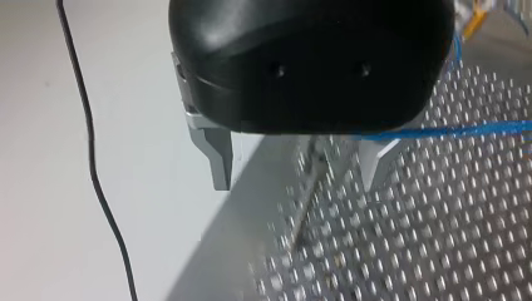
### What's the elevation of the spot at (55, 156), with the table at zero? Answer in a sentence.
It's 0.0 inches up.

